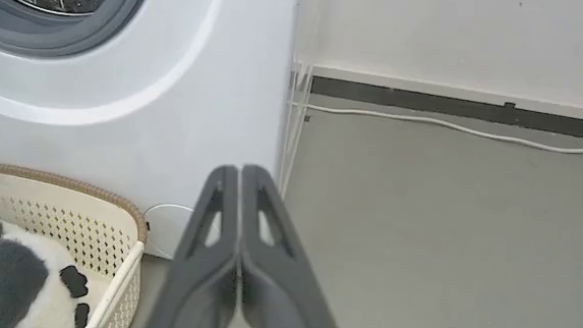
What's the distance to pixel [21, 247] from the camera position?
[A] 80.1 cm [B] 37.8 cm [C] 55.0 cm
C
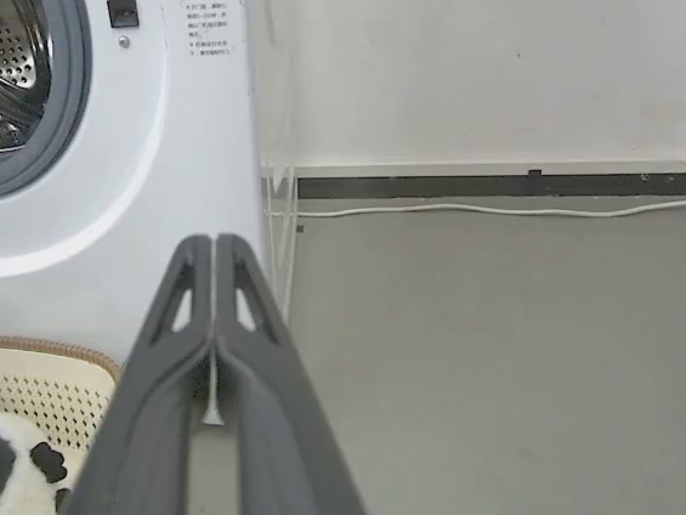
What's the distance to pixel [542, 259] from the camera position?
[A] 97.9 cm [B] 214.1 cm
A
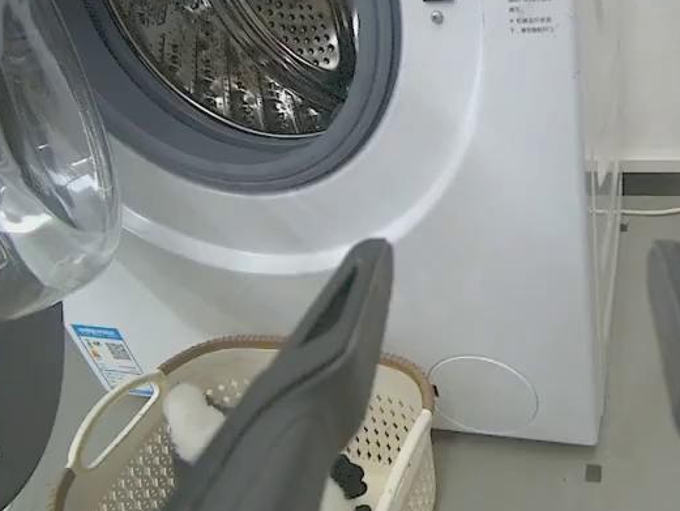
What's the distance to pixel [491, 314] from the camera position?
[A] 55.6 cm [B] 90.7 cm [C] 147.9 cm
A
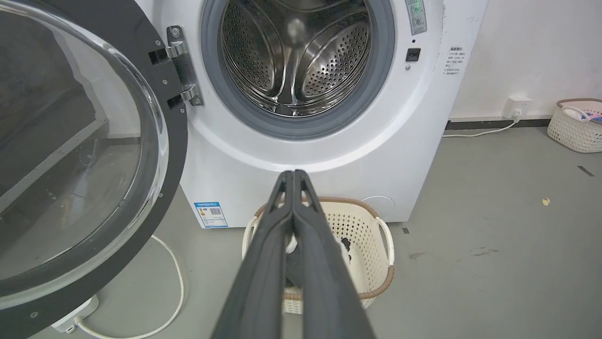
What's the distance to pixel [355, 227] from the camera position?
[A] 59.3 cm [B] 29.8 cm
A
